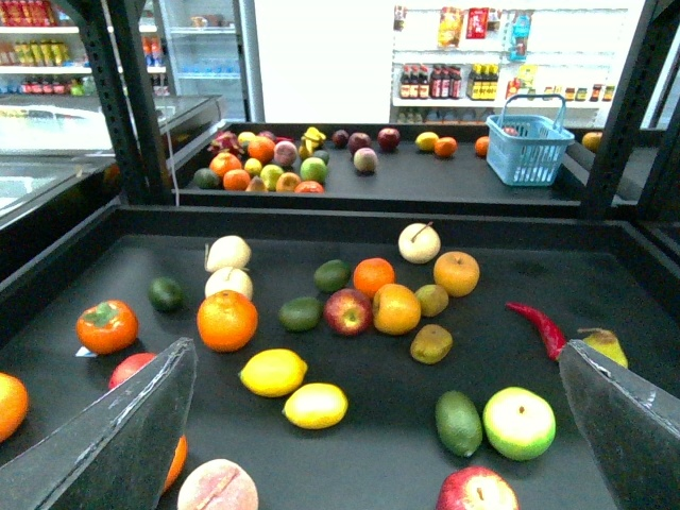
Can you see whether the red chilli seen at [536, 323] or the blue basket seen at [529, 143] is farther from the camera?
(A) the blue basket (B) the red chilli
A
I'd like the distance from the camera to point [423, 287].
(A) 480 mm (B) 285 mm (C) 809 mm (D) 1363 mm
C
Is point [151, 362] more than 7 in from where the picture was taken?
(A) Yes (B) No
B
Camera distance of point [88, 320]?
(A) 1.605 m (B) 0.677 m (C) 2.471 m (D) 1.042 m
B
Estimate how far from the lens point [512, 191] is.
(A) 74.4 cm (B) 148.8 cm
B
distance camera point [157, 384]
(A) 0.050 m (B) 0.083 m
B
